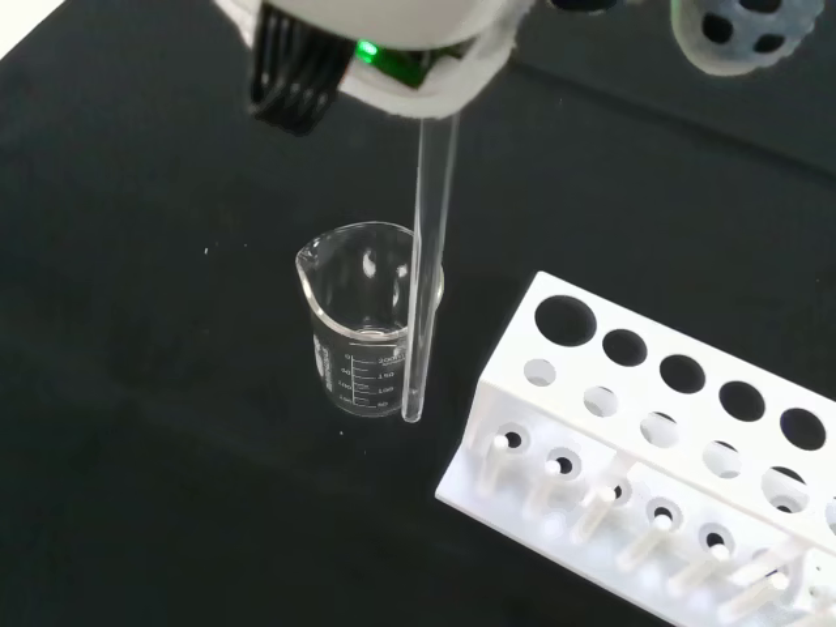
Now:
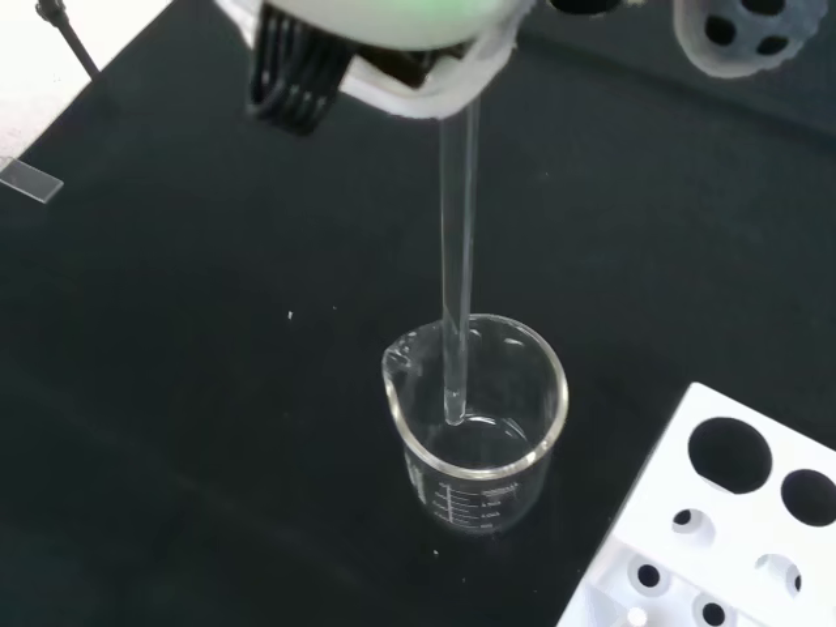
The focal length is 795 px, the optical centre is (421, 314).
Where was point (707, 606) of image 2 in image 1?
[559, 458]
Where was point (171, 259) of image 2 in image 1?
[93, 206]
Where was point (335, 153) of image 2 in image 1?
[240, 118]
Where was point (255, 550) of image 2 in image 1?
[184, 440]
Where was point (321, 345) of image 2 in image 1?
[235, 275]
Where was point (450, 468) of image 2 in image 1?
[354, 334]
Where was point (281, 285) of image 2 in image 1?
[196, 227]
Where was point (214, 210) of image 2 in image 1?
[131, 165]
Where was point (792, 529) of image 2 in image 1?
[610, 368]
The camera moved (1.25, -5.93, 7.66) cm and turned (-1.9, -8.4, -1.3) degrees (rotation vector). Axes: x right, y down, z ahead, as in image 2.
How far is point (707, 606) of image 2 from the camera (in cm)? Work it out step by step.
Same point in image 1: (559, 458)
Lens distortion: small
Without the rotation = (559, 458) rotated by (1.9, 8.4, 1.3) degrees = (679, 440)
Disparity in y = 440 − 606 = -166 px
Pixels from centre = 440 − 314 = 126 px
Depth = (focal length × move down − pixels from centre × move ahead) ÷ disparity = (795 × (-5.93) − 126 × 7.66) ÷ (-166) = (-4714.35 − 965.16) ÷ (-166) = -5679.51 ÷ (-166) = 34.2 cm
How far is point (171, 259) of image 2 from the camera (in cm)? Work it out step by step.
Same point in image 1: (93, 206)
Lens distortion: small
Without the rotation = (93, 206) rotated by (1.9, 8.4, 1.3) degrees = (224, 179)
Disparity in y = 179 − 259 = -80 px
Pixels from centre = 179 − 314 = -135 px
Depth = (focal length × move down − pixels from centre × move ahead) ÷ disparity = (795 × (-5.93) − (-135) × 7.66) ÷ (-80) = (-4714.35 − (-1034.1)) ÷ (-80) = -3680.25 ÷ (-80) = 46.0 cm
